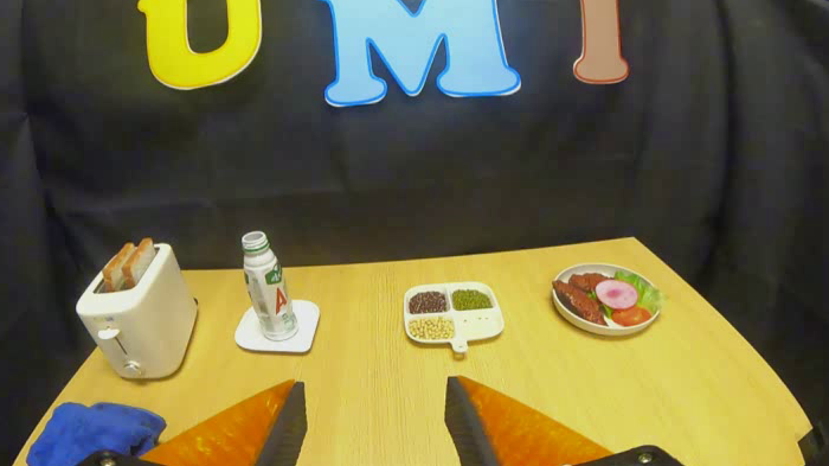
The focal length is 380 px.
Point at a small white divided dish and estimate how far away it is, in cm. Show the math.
Location: (481, 321)
Opposite edges: (402, 322), (502, 315)
Size in the image = sqrt((502 - 402)^2 + (322 - 315)^2) = 100 px
True size: about 16.0 cm
Depth = focal length * true size / size in the image = 380 * 16.0 / 100 = 60.8 cm
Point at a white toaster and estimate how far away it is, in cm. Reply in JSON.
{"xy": [139, 319], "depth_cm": 41.0}
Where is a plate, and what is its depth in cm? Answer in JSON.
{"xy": [591, 266], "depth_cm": 64.5}
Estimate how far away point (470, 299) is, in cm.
62.0
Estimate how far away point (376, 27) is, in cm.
53.6
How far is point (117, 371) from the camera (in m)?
0.42
